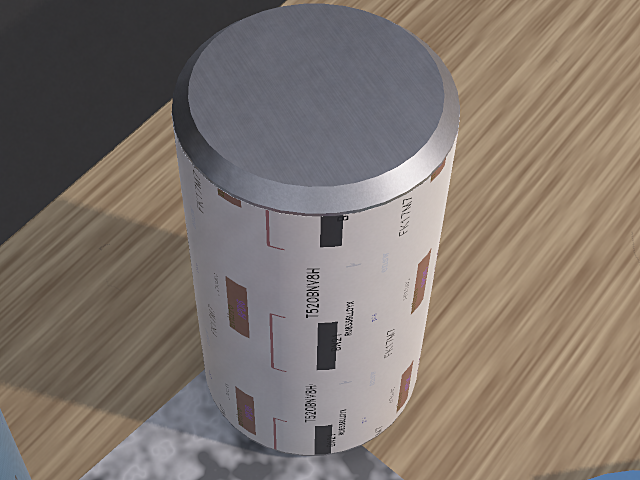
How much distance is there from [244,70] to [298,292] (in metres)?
0.053

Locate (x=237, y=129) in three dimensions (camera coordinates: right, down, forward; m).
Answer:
(-0.018, -0.024, 0.243)

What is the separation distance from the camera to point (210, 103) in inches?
9.76

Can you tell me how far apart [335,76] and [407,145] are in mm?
26

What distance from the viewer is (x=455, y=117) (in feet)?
0.823

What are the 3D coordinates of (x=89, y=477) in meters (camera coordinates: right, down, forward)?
(-0.067, 0.069, 0.324)

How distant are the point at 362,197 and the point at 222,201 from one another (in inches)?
1.23

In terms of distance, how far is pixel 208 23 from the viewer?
2.866 ft

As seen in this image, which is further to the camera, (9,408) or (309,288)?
(9,408)

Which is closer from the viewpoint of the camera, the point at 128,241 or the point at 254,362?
the point at 254,362

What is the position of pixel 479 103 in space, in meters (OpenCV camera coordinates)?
(0.060, -0.052, 0.419)

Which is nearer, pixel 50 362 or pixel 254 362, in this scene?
pixel 254 362

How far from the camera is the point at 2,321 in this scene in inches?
14.05

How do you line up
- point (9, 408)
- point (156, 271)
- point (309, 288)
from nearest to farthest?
1. point (309, 288)
2. point (9, 408)
3. point (156, 271)

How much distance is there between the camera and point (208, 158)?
0.240m

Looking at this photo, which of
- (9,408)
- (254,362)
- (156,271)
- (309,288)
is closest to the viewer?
(309,288)

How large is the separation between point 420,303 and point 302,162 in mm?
68

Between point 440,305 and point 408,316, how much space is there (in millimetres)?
79

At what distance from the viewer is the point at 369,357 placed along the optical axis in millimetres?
287

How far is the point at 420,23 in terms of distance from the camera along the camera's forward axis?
446mm

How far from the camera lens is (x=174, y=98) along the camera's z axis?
25.3 cm

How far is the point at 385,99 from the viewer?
0.819ft
